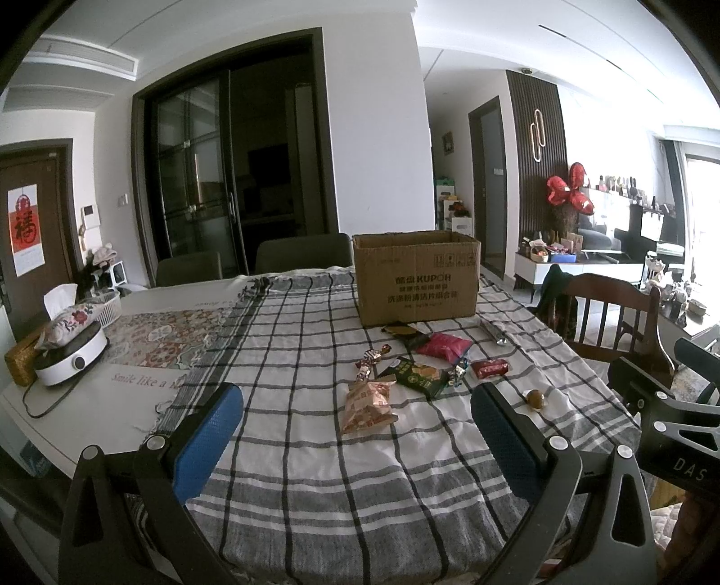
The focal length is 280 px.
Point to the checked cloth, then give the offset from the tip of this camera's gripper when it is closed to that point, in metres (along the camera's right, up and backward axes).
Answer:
(288,342), offset (-0.122, -0.031, -0.355)

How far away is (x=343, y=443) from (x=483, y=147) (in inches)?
148.96

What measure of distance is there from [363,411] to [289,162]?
178.9 cm

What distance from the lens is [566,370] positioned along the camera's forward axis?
32.1 cm

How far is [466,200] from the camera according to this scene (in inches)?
139.40

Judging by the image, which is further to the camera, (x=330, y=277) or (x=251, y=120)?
(x=251, y=120)

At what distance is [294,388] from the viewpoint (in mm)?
364

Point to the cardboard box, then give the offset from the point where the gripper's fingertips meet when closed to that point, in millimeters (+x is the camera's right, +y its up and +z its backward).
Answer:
(416, 277), offset (106, 85, -344)

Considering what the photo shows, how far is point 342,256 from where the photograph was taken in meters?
0.97

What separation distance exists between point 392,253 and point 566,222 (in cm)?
269.9

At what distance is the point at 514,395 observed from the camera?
11.87 inches

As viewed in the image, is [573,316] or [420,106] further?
[420,106]

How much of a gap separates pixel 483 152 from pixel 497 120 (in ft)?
2.05

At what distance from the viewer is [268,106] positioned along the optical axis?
1455 mm

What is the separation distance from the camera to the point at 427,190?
1.52 m

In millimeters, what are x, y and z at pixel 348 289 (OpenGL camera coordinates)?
(-22, 44, -724)

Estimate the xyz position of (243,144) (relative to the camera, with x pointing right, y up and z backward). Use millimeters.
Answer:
(-762, 1090, -1528)

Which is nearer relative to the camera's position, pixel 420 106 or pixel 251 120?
pixel 420 106

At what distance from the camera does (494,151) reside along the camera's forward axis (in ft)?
8.57
